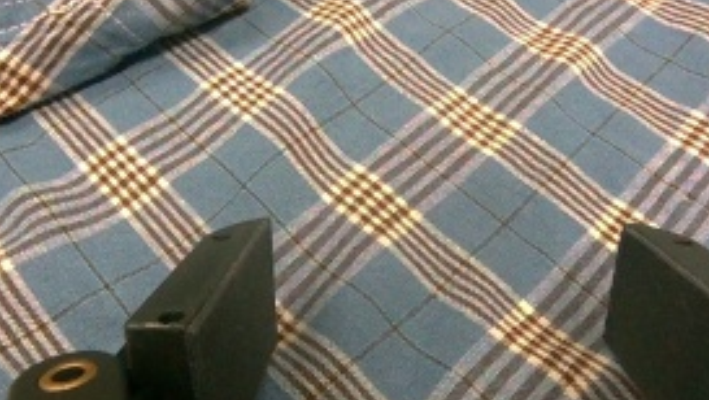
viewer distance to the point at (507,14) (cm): 23.4
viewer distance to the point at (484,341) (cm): 16.3
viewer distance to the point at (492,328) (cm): 16.5
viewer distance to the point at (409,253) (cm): 18.1
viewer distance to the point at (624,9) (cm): 23.1
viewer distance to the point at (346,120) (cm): 20.8
